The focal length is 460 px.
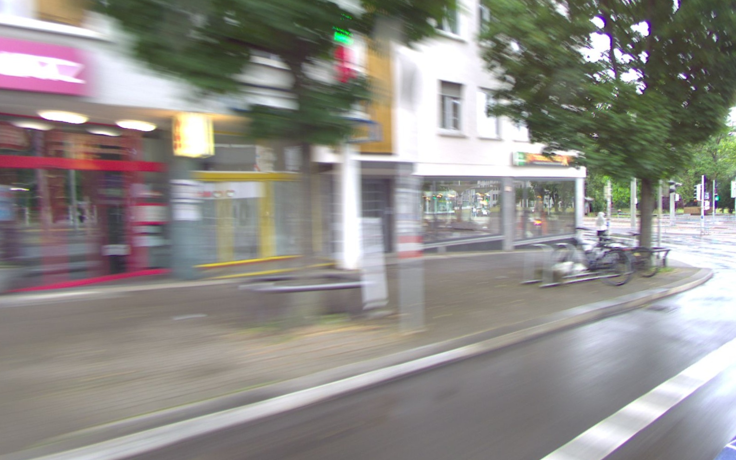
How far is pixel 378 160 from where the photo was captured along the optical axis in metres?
11.8

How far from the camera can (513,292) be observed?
8.07m

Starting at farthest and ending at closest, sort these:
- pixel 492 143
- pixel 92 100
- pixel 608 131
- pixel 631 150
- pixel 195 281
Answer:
pixel 492 143, pixel 631 150, pixel 608 131, pixel 195 281, pixel 92 100

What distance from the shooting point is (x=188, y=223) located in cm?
915

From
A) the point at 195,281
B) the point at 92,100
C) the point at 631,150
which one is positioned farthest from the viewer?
the point at 631,150

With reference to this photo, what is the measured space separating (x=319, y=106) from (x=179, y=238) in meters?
5.47

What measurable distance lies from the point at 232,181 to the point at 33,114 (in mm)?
4083

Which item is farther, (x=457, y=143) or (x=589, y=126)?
(x=457, y=143)

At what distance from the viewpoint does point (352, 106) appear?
4.98m

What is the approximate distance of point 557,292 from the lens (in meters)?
8.17

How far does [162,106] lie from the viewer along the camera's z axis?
811 centimetres

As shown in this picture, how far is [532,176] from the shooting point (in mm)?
17837

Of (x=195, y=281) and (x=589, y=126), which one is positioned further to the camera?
(x=589, y=126)

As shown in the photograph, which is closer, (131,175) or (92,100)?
(92,100)

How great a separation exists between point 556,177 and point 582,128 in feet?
29.7

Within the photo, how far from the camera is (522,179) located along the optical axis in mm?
18487

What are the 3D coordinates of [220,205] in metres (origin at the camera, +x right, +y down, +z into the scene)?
(-3.49, -0.57, 10.98)

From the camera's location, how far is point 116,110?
835cm

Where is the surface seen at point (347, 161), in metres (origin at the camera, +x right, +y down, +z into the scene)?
(-0.48, -1.52, 10.64)

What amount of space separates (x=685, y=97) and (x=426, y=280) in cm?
905

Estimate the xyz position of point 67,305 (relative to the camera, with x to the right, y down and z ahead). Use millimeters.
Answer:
(-4107, 993, 6368)

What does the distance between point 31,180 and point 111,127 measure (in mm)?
5558

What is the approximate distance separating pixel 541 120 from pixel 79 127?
10443mm
